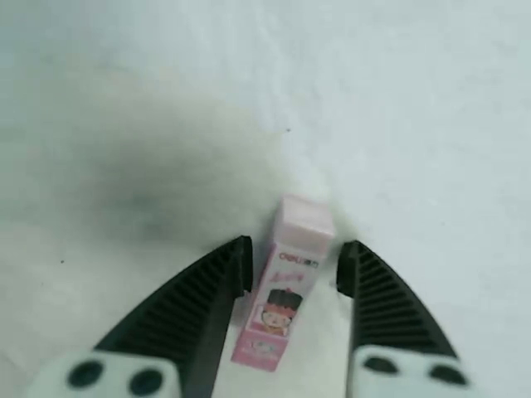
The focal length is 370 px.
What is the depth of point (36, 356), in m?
0.163
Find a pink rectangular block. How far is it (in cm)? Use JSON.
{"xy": [303, 232], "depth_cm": 11.9}
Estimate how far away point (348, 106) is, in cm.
11.7
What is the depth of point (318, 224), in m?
0.121
